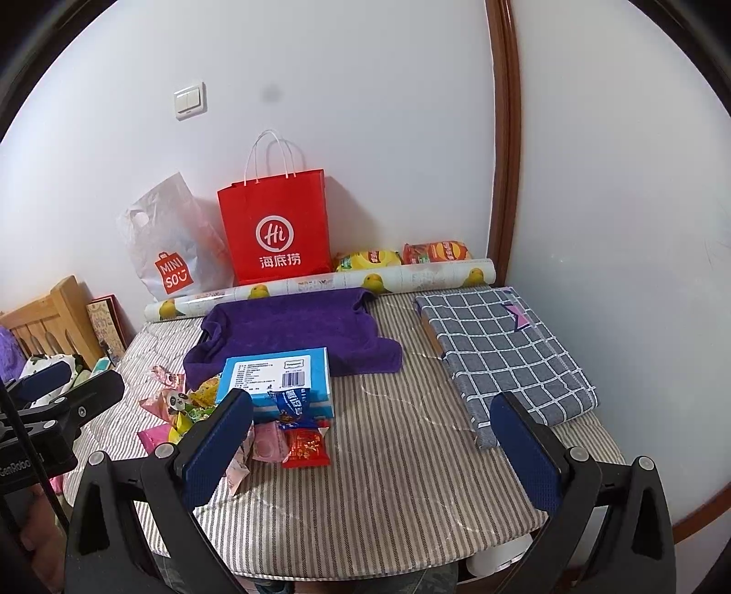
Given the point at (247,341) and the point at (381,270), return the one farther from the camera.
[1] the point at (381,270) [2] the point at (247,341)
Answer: 1
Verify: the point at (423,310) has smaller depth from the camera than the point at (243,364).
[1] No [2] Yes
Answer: 1
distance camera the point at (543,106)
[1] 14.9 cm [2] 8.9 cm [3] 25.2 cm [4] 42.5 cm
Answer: 4
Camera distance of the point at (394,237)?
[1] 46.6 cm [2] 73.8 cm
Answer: 2
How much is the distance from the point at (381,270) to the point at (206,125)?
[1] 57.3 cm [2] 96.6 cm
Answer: 1
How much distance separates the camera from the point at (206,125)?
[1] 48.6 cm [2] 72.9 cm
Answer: 1
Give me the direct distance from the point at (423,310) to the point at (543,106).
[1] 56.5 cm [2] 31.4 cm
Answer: 1
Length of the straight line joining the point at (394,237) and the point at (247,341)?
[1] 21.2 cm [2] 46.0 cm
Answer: 2
